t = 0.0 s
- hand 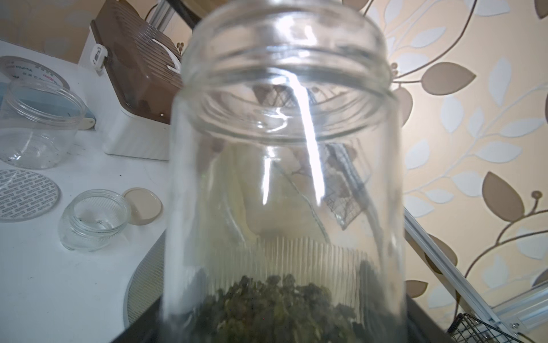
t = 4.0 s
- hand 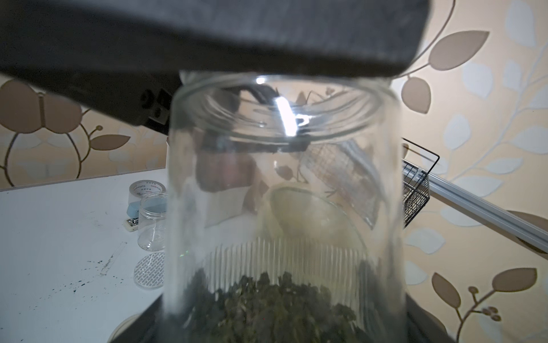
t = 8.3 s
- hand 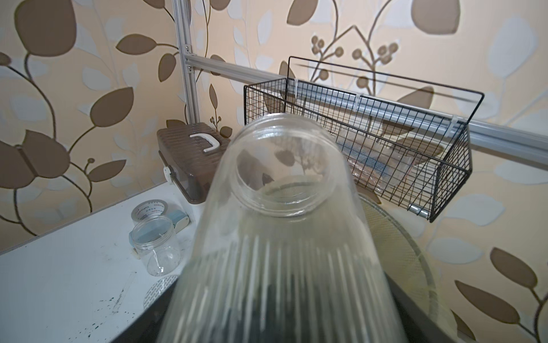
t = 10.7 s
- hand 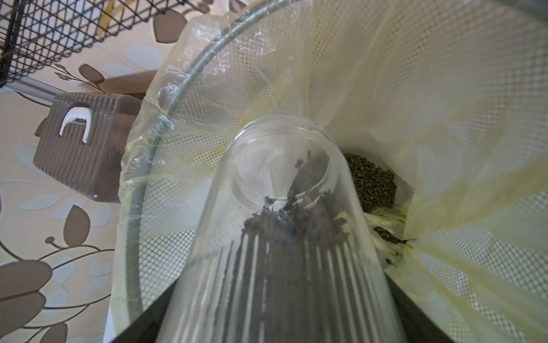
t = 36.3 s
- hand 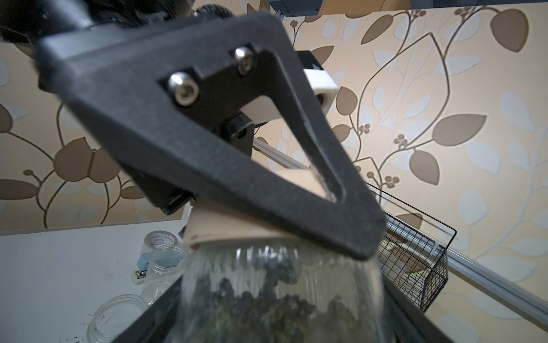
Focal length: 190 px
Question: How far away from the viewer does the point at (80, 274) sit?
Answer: I'd say 495 millimeters.

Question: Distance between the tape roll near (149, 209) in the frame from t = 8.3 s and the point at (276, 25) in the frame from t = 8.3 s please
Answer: ~647 millimeters

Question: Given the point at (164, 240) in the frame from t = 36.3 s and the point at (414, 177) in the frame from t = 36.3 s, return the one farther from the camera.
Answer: Probably the point at (164, 240) in the frame from t = 36.3 s.

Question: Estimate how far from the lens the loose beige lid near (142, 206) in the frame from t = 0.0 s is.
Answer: Approximately 438 millimeters.

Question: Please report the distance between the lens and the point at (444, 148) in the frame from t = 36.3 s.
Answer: Looks like 465 millimeters.

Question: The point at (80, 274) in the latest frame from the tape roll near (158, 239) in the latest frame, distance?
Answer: About 199 millimeters apart.

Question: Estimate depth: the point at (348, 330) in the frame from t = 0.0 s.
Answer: Around 63 millimeters.

